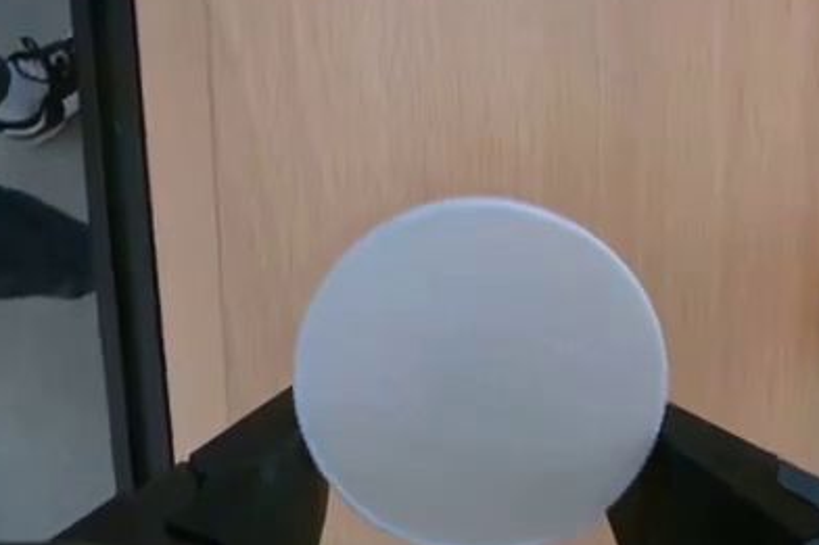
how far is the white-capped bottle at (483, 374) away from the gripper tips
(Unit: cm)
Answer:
roughly 3.1 centimetres
